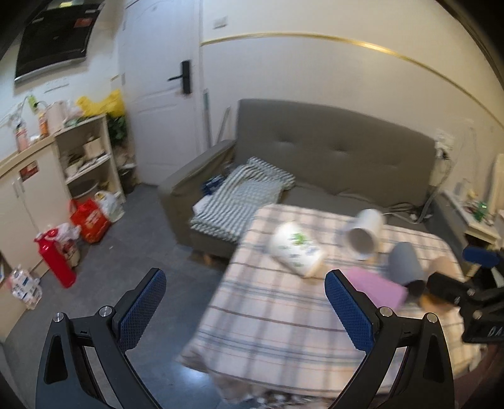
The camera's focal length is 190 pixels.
Q1. Check whether the width of the printed cup is under 5.6 inches. Return a boolean.
A1. true

